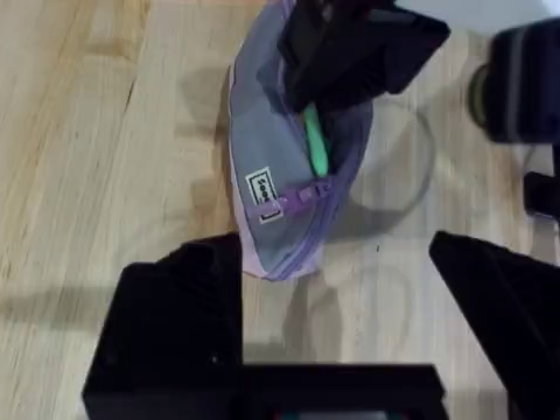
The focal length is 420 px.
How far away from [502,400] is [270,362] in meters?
0.217

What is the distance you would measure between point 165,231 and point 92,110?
123 mm

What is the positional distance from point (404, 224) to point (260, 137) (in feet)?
0.580

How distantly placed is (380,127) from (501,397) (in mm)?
271

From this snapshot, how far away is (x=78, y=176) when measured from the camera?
335 millimetres

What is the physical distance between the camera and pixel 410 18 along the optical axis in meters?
0.228

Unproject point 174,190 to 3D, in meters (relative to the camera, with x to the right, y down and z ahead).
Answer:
(-0.090, -0.016, 0.356)

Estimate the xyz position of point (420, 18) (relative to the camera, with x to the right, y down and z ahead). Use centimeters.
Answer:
(7.4, -10.2, 23.6)

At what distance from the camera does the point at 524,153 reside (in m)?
0.484

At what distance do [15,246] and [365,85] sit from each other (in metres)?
0.282

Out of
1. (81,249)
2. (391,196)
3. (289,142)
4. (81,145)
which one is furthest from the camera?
(391,196)

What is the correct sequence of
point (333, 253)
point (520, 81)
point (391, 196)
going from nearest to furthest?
point (520, 81)
point (333, 253)
point (391, 196)

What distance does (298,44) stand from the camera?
256 mm

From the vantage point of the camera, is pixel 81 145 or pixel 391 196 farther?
pixel 391 196

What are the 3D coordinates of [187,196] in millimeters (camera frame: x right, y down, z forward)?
(-80, -12, 359)

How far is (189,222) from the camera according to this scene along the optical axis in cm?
35.4

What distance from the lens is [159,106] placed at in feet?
1.221

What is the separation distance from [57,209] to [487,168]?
1.366ft

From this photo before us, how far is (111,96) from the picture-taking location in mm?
361

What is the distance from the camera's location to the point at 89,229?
12.88 inches

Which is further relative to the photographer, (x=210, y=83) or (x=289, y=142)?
(x=210, y=83)

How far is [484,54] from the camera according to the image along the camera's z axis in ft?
1.657

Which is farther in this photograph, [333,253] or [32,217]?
[333,253]
